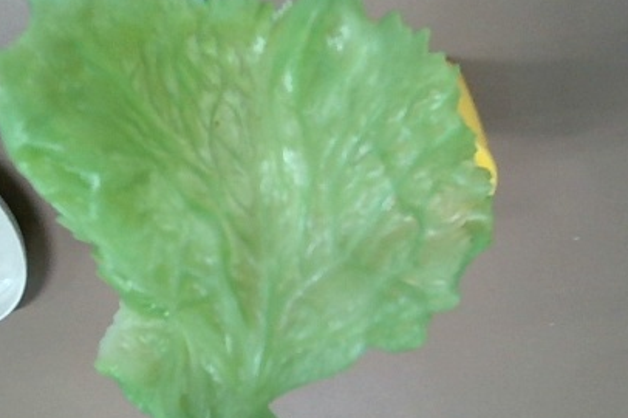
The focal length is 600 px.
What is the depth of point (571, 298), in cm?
46.8
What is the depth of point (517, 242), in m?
0.45
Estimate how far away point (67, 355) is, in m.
0.58
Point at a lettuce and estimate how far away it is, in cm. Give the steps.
Position in the image: (248, 225)
Edge pixels: (102, 278), (396, 17)
Size in pixels = sqrt((396 - 102)**2 + (278 - 17)**2) = 393 px
Physical size ~ 8.1 cm
Distance from the camera = focal length * physical size / size in pixels = 600 * 8.1 / 393 = 12.4 cm
